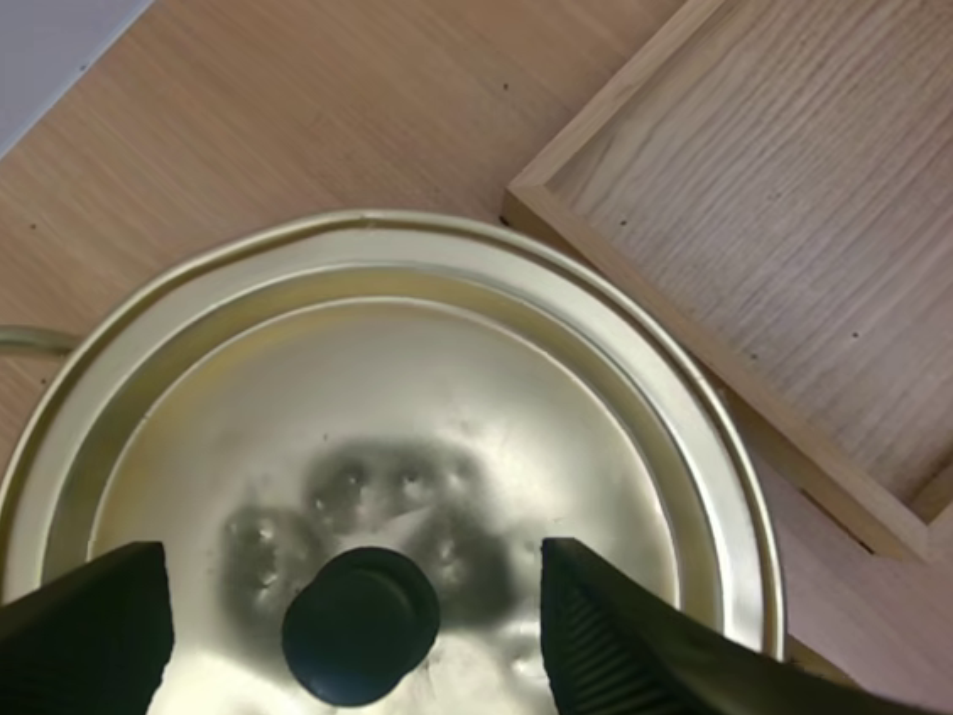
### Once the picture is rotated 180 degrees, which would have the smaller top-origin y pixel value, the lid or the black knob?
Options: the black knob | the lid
the black knob

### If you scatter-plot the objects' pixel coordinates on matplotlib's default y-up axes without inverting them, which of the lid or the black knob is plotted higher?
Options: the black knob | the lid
the black knob

